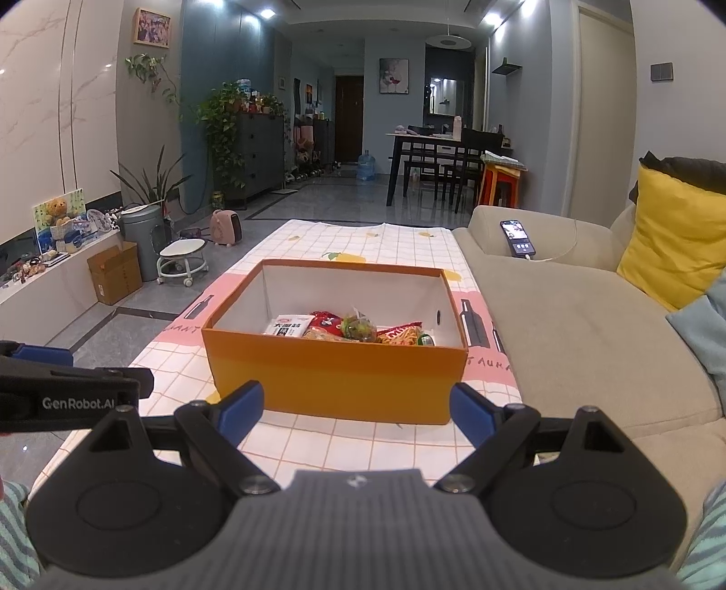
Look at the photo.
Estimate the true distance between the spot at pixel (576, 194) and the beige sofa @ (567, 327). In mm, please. Around 2236 mm
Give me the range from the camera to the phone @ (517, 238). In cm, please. Around 97.9 cm
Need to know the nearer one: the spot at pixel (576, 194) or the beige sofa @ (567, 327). The beige sofa @ (567, 327)
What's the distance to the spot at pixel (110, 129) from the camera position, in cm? Around 149.8 cm
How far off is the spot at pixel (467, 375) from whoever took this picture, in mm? Around 469 mm
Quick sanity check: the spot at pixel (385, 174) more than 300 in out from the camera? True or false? False
